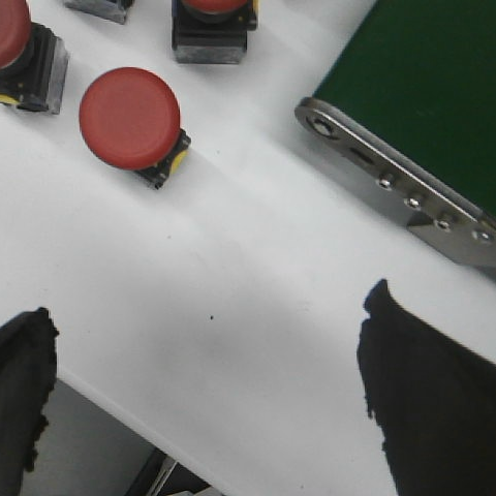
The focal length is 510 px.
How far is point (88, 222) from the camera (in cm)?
26.3
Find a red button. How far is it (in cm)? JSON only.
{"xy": [128, 109], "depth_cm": 19.0}
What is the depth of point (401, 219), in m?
0.267
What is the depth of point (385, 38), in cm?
20.2
